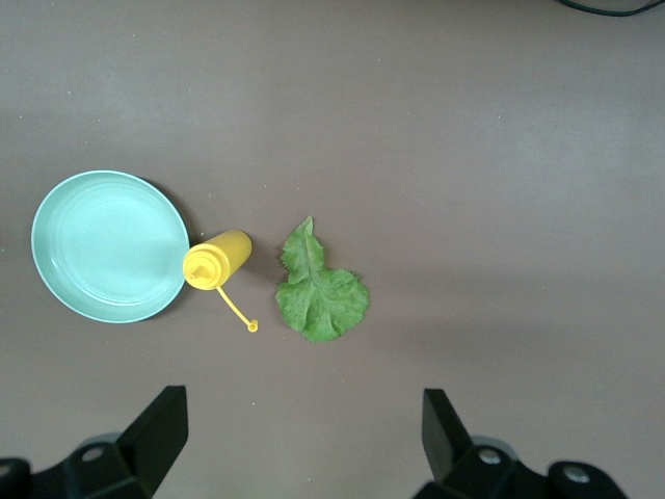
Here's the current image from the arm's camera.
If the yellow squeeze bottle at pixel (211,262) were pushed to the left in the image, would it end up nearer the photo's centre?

no

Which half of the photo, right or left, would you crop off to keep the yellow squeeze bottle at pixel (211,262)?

right

